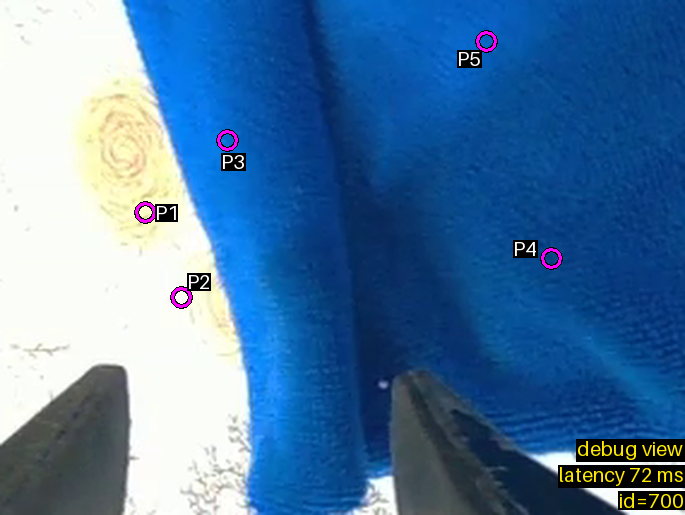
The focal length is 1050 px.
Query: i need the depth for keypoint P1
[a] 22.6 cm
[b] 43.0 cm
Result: a
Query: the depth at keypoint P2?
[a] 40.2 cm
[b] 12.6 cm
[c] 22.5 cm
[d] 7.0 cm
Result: c
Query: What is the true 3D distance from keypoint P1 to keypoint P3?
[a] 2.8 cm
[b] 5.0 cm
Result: b
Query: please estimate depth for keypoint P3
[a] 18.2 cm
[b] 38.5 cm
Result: a
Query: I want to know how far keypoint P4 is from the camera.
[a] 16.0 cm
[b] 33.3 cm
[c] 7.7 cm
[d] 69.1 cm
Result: a
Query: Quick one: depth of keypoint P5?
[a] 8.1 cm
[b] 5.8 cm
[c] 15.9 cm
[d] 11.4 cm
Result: c
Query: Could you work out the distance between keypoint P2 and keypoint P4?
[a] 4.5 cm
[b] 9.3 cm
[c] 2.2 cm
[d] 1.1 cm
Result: b
